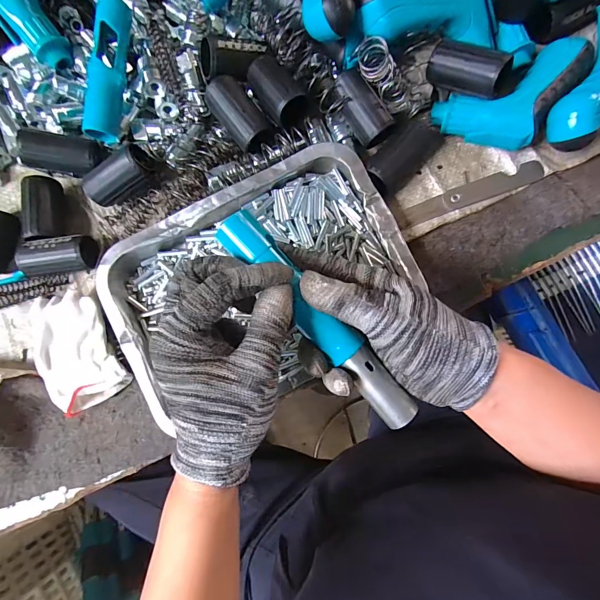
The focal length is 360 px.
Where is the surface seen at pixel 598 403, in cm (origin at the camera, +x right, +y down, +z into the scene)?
(20.4, 7.1, 24.2)

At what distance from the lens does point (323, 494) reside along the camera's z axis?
0.395 m

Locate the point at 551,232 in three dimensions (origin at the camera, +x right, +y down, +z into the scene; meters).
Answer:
(0.233, -0.062, 0.329)

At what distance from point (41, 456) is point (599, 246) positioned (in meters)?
0.884

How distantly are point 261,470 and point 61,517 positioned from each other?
2.201 ft

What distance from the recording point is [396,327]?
0.200m

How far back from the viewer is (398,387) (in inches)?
9.29

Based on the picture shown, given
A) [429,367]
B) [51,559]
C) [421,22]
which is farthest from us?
[51,559]

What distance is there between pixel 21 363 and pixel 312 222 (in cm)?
32.2

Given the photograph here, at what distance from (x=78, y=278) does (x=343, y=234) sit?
0.274m

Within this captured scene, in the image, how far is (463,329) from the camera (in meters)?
0.208

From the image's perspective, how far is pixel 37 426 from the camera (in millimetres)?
340

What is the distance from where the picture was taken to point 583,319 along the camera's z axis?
613 millimetres

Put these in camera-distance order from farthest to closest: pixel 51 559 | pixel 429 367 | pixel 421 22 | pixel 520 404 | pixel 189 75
pixel 51 559, pixel 189 75, pixel 421 22, pixel 520 404, pixel 429 367

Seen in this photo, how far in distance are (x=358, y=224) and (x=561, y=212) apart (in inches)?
7.39

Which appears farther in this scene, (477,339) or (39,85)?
(39,85)

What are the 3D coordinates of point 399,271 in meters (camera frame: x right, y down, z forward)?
(0.086, -0.024, 0.306)

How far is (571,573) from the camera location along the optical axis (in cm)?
17.6

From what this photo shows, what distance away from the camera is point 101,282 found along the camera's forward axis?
0.318 m

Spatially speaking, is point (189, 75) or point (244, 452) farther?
point (189, 75)

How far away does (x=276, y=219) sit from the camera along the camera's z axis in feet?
1.089

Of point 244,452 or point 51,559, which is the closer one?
point 244,452

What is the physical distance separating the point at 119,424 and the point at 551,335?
0.538 m
